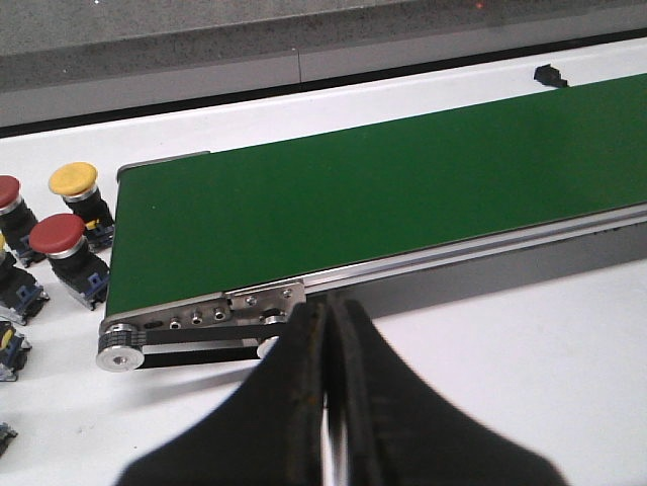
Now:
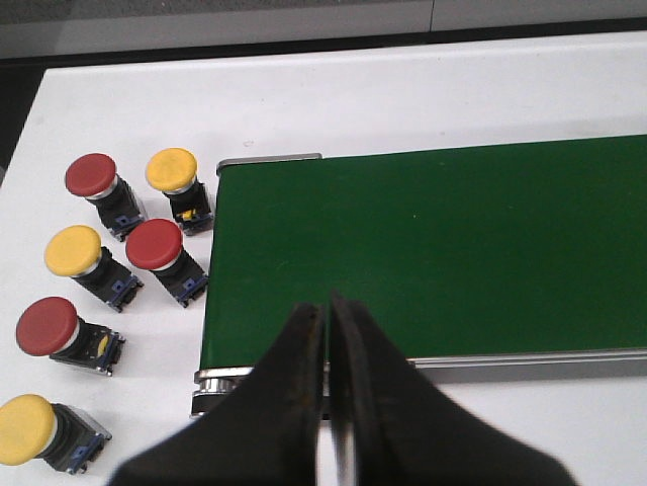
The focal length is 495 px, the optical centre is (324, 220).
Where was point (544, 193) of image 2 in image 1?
[393, 153]
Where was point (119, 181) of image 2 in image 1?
[23, 203]
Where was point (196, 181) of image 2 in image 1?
[97, 192]
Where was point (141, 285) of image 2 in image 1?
[47, 298]
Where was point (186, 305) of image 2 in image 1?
[93, 308]
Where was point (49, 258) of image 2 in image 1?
out of view
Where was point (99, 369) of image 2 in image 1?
[3, 366]
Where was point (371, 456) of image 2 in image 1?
on the gripper
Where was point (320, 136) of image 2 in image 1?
hidden
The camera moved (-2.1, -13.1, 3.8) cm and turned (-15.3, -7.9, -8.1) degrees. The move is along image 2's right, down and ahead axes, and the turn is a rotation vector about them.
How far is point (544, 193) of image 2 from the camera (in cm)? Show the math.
Match in image 1: (393, 153)
Lens distortion: small
Without the rotation = (393, 153) rotated by (15.3, 7.9, 8.1) degrees = (492, 23)
Parallax in y = 23 − 193 = -170 px
Pixels from centre = 23 − 220 = -197 px
Depth = (focal length × move down − pixels from centre × move ahead) / parallax = (495 × (-13.1) − (-197) × 3.8) / (-170) = (-6484.5 − (-748.6)) / (-170) = -5735.9 / (-170) = 33.7 cm
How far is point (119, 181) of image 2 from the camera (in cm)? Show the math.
Match in image 1: (23, 203)
Lens distortion: small
Without the rotation = (23, 203) rotated by (15.3, 7.9, 8.1) degrees = (111, 35)
Parallax in y = 35 − 181 = -146 px
Pixels from centre = 35 − 220 = -185 px
Depth = (focal length × move down − pixels from centre × move ahead) / parallax = (495 × (-13.1) − (-185) × 3.8) / (-146) = (-6484.5 − (-703)) / (-146) = -5781.5 / (-146) = 39.6 cm
